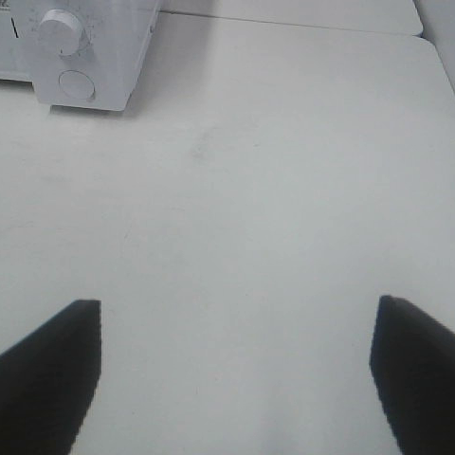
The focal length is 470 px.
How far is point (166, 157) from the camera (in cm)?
49.8
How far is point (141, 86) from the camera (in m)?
0.572
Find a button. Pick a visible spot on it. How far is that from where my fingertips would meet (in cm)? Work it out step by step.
Where the fingertips would meet: pixel (239, 332), depth ~ 12.0 cm
Button: pixel (78, 85), depth ~ 49.0 cm
Ahead = object depth - fingertip depth = 49.0 - 12.0 = 37.0 cm
Right of the fingertips ~ -16.5 cm
Down from the fingertips ~ -15.8 cm
Distance = sqrt(ahead**2 + right**2 + down**2) = sqrt(37.0**2 + (-16.5)**2 + (-15.8)**2) = 43.5 cm
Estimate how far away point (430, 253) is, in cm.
44.7
